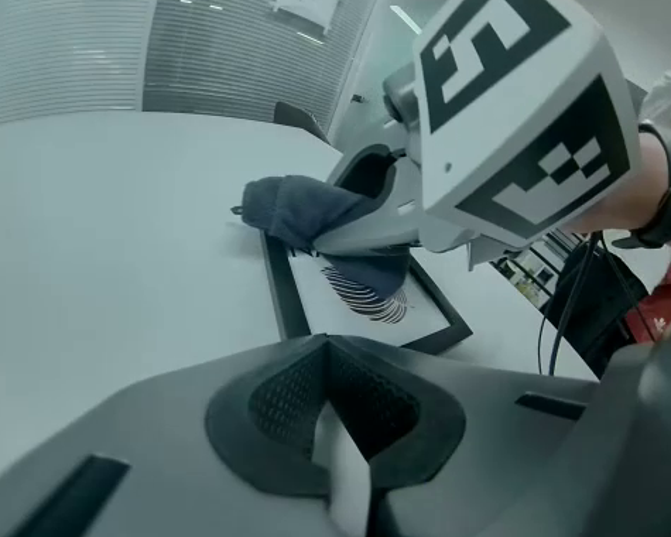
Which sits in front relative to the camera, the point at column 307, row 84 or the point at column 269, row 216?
point at column 269, row 216
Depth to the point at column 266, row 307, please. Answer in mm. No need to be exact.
132
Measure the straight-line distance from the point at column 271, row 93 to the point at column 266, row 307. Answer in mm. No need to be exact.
1207
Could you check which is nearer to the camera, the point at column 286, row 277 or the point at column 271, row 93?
point at column 286, row 277
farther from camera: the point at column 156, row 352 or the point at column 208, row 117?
point at column 208, row 117
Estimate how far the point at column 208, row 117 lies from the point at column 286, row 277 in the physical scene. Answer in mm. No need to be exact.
552
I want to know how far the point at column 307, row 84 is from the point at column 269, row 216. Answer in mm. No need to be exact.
1247
